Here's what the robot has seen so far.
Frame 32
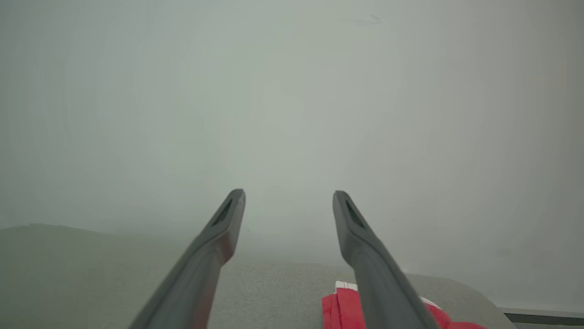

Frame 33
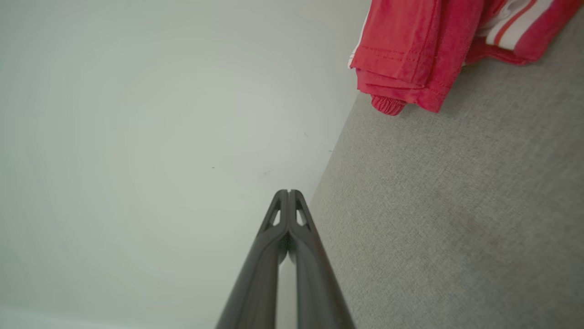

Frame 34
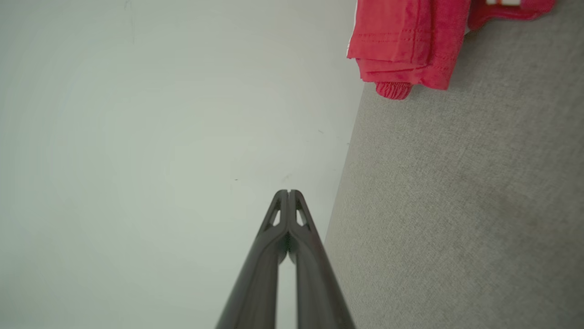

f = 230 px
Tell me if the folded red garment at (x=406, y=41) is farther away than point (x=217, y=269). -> No
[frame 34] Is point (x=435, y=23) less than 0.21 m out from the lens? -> Yes
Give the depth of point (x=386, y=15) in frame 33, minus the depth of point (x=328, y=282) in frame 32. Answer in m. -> -0.239 m
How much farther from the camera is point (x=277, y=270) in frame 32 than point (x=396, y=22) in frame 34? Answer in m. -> 0.286 m
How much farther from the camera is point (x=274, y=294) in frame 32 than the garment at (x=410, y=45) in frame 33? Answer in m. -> 0.230 m
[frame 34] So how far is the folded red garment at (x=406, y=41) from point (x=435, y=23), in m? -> Approx. 0.013 m
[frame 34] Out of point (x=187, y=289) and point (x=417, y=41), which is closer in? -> Point (x=417, y=41)
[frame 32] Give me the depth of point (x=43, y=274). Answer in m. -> Approx. 0.360 m
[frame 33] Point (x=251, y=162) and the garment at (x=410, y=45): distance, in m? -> Approx. 0.306 m
